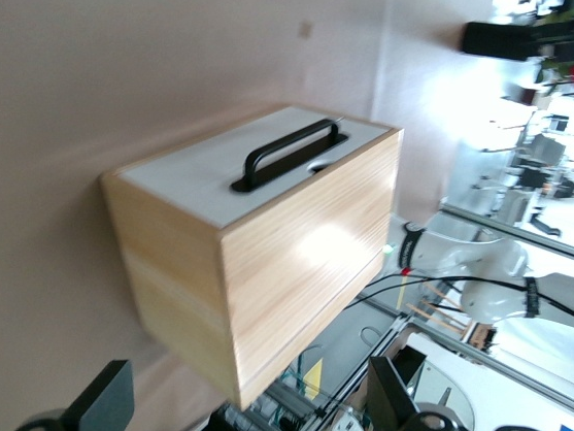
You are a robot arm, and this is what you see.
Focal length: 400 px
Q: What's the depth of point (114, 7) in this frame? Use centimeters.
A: 40.5cm
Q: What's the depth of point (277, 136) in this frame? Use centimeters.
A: 53.3cm
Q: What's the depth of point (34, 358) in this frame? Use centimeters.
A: 46.3cm
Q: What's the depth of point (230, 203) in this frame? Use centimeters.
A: 39.0cm
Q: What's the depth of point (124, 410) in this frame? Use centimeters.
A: 14.2cm
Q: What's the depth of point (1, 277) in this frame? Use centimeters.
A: 40.4cm
